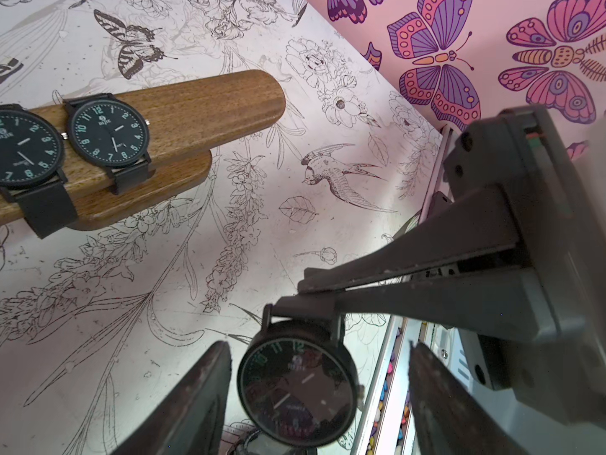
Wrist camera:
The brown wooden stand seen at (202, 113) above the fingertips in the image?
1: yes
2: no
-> 1: yes
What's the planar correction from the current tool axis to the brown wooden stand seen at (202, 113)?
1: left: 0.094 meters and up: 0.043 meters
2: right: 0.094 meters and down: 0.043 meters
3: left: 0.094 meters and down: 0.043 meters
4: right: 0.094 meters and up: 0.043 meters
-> 1: left: 0.094 meters and up: 0.043 meters
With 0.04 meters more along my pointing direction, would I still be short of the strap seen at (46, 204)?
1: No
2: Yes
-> 2: Yes
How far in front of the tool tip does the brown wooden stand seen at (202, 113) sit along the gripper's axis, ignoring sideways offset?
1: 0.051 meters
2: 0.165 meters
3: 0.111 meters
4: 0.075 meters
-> 2: 0.165 meters
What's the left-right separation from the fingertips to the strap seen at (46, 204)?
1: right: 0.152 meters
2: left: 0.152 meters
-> 2: left: 0.152 meters
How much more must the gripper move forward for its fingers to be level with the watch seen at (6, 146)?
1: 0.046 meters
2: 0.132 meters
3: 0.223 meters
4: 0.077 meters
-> 4: 0.077 meters
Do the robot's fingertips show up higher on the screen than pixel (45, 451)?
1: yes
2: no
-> 1: yes
